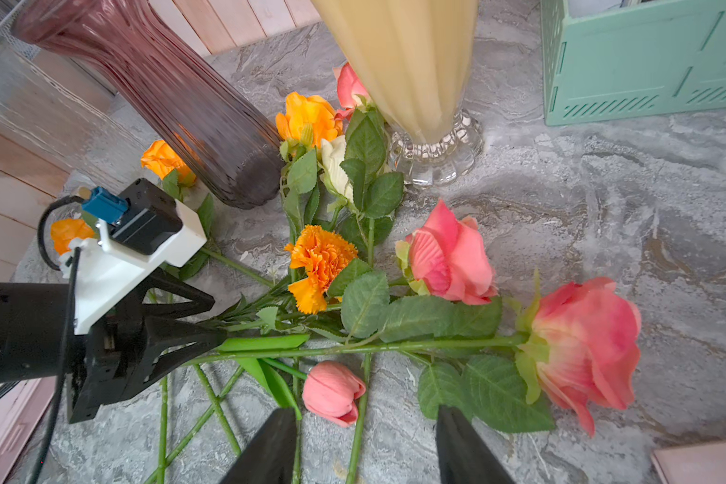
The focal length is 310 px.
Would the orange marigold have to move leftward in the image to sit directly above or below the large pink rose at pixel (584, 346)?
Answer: no
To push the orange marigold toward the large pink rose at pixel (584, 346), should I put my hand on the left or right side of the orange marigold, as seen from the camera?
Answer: left
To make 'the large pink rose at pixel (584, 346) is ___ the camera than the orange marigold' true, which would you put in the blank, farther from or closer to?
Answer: closer to
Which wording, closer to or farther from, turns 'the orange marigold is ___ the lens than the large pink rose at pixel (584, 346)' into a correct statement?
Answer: farther from
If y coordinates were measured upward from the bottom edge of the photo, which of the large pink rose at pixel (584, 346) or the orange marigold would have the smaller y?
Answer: the large pink rose
